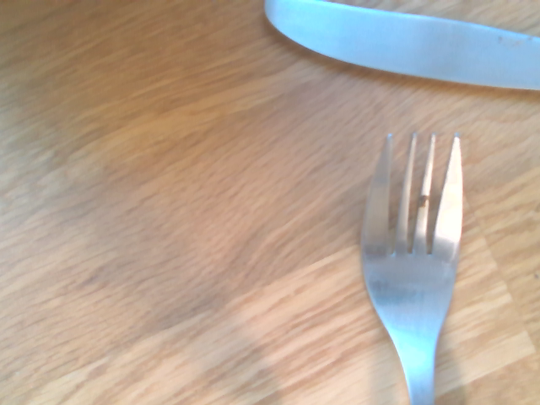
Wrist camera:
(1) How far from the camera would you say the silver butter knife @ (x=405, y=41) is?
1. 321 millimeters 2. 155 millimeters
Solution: 2. 155 millimeters
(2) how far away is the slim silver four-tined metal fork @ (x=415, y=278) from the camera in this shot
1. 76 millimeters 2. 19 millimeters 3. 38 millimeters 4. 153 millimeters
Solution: 4. 153 millimeters
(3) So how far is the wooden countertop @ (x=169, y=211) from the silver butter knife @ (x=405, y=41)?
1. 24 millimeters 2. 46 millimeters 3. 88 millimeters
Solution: 3. 88 millimeters
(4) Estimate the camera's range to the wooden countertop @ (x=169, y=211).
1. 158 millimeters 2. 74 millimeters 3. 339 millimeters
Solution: 1. 158 millimeters
